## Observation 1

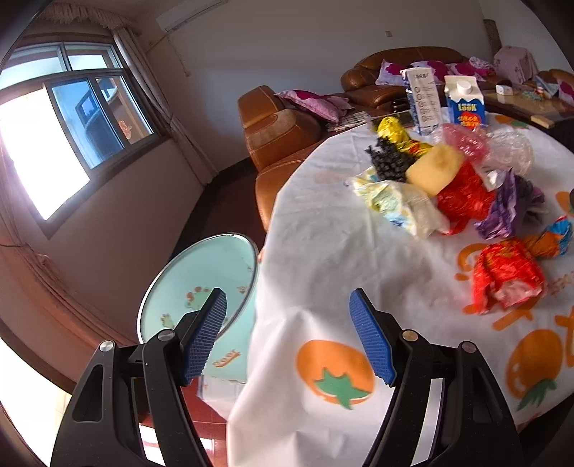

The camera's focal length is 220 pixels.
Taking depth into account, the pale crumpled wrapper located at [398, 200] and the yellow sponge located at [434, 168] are 4 cm apart.
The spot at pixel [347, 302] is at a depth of 15 cm.
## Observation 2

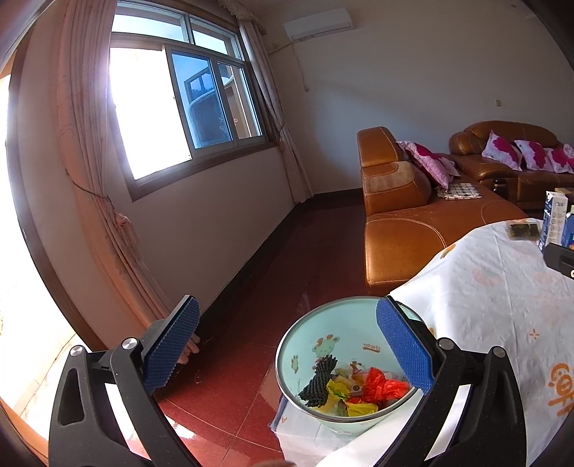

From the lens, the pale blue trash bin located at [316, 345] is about 37 cm away.
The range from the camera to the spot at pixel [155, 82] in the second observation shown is 96 cm.
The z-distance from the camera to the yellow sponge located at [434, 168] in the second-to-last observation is 14 cm.
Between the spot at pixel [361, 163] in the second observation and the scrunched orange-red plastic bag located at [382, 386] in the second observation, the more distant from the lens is the spot at pixel [361, 163] in the second observation.
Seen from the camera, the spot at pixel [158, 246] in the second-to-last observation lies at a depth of 145 cm.
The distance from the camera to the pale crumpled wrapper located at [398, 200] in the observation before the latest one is 17 cm.
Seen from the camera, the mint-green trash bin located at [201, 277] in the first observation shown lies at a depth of 39 cm.
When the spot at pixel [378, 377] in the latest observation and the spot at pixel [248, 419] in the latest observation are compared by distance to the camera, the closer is the spot at pixel [378, 377] in the latest observation.
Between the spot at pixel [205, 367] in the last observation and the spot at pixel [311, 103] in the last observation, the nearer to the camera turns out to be the spot at pixel [205, 367] in the last observation.
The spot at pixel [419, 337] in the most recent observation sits 7 cm from the camera.
